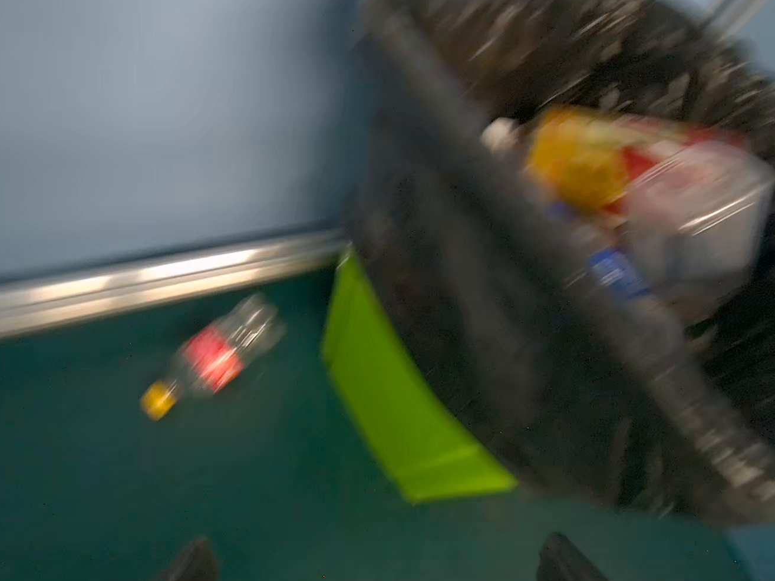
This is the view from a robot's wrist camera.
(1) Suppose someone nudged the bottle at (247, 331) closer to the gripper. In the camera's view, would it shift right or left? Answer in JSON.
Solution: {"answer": "right"}
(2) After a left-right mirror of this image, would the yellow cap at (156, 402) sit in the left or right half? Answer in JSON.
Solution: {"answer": "right"}
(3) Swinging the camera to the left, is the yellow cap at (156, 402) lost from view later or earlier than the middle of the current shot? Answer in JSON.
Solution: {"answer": "later"}
